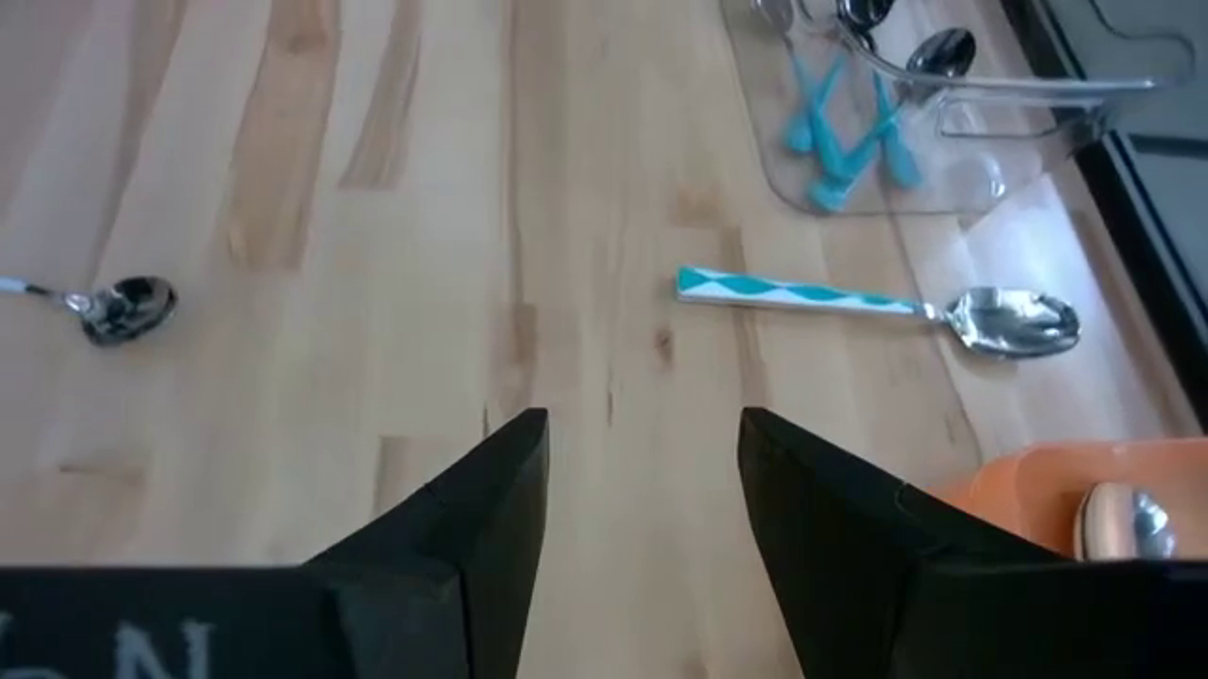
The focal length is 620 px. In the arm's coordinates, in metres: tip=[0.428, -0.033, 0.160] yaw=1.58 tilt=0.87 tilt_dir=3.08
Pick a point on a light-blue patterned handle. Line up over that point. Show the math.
Light-blue patterned handle: pixel (850, 298)
Where the gripper would land: (591, 569)
Gap right in the picture ≈ 0.125 m
Gap up in the picture ≈ 0.126 m
Picture right, in the arm's axes = (cos(yaw), sin(yaw)) = (cos(1.58), sin(1.58)) = (-0.009, 1.000)
Picture up, in the arm's axes = (-sin(yaw), cos(yaw)) = (-1.000, -0.009)
Move = gap right · picture right + gap up · picture up = 0.125 · (-0.009, 1.000) + 0.126 · (-1.000, -0.009) = (-0.127, 0.124) m
Target = tip + move = (0.428, -0.033) + (-0.127, 0.124) = (0.301, 0.091) m
Distance to move = √((-0.127)² + 0.124²) = 0.177 m
Lined up to begin with (within 0.02 m)? 0.177 ≥ 0.02, so no
